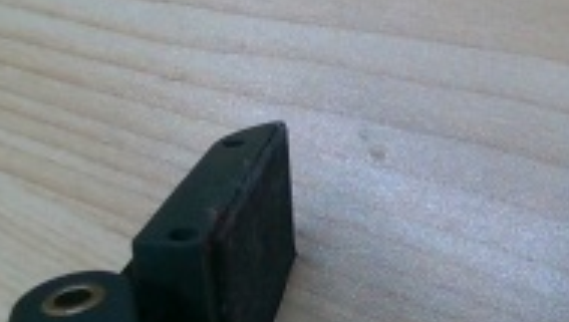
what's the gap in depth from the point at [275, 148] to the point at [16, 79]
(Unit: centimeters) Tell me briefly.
Roughly 4.9 centimetres farther from the camera.
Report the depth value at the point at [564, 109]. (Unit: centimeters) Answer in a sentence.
The point at [564, 109] sits about 11.3 centimetres away.
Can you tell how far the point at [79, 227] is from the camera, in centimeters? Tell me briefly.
Depth: 11.8 centimetres.
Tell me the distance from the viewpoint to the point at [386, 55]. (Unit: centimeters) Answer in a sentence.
I'd say 12.5 centimetres.
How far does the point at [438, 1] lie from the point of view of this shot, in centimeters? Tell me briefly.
About 12.9 centimetres.
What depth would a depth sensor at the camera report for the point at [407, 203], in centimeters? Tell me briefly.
Roughly 11.0 centimetres.
